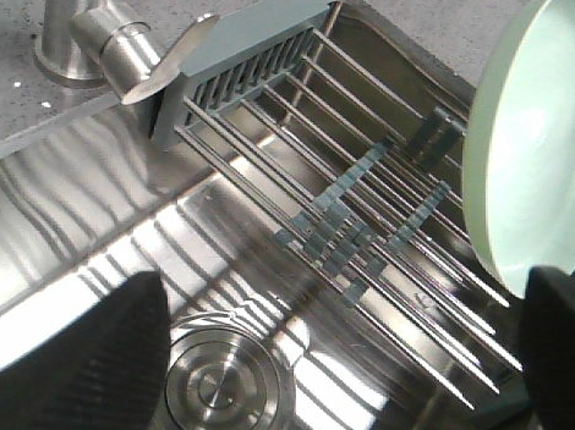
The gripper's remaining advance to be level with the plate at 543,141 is 259 mm.
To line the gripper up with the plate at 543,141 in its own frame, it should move 131 mm right and 61 mm down.
